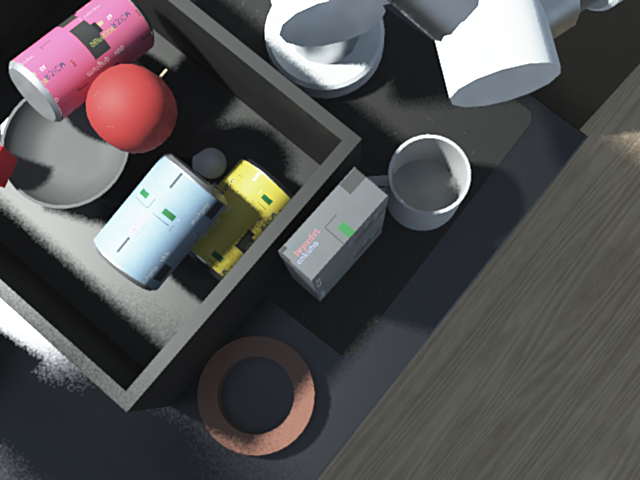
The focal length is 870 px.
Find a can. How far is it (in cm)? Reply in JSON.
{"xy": [80, 55], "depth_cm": 76.2}
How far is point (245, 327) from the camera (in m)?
0.89
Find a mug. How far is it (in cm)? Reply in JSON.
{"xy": [425, 182], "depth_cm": 90.1}
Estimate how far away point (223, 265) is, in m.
0.83
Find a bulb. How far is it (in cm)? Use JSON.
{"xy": [207, 163], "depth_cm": 88.2}
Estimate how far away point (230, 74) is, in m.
0.84
